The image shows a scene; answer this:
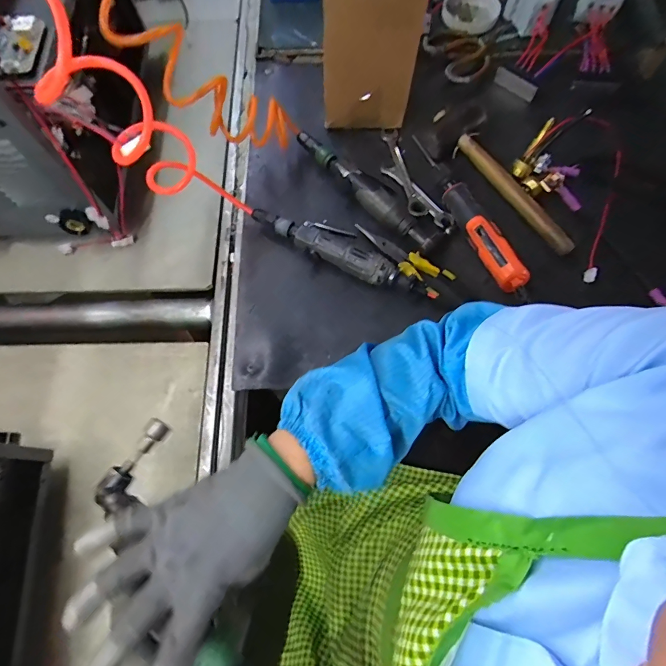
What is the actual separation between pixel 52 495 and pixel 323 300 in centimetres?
41.0

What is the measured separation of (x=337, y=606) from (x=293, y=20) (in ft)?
3.30

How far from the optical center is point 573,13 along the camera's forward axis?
2.633ft

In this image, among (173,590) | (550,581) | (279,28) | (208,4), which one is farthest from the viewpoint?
(208,4)

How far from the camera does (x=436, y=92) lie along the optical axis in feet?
2.10

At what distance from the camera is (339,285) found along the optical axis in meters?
0.56

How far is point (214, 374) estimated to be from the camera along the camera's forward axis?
1.743ft

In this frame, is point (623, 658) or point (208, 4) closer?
point (623, 658)

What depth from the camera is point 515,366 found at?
0.30 meters

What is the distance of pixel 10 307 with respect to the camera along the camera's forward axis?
0.58 m

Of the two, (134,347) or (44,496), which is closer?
(44,496)

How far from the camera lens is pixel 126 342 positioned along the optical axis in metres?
0.55

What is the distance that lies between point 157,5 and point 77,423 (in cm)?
92.2

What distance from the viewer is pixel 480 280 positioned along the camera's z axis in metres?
0.56

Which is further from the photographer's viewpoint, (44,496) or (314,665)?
(314,665)

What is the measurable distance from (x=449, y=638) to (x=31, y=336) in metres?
0.63

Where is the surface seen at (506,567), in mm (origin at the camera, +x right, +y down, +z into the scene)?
(107, 144, 238)

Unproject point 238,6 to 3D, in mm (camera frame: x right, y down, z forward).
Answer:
(-200, -689, 815)

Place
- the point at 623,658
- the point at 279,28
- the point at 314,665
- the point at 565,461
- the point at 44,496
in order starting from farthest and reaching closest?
the point at 279,28 → the point at 314,665 → the point at 44,496 → the point at 565,461 → the point at 623,658

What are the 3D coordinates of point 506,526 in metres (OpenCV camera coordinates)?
(0.114, 0.126, 0.253)

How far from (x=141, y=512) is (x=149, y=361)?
0.953 feet

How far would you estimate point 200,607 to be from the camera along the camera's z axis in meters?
0.26

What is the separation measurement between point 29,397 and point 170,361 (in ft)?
0.62
